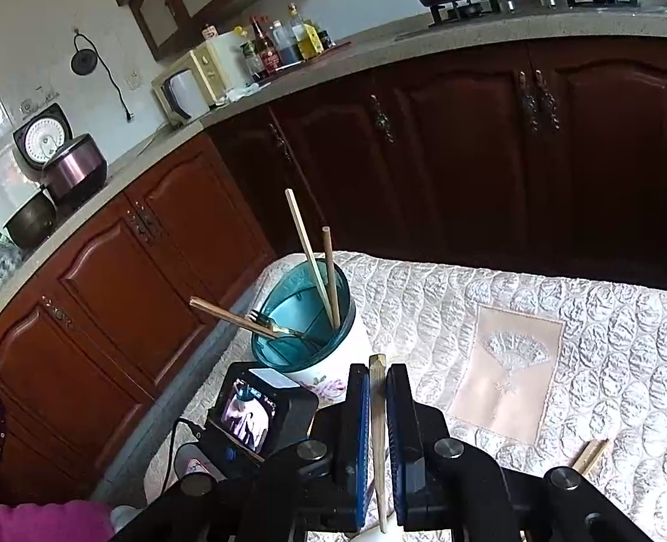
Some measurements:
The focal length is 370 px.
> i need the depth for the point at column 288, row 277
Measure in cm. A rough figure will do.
42 centimeters.
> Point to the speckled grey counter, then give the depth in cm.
column 485, row 34, 64 centimeters
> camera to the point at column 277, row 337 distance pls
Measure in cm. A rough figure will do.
41 centimeters.
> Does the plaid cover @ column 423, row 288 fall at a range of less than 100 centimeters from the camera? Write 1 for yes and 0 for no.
I'd need a view that shows the plaid cover, and this one doesn't.
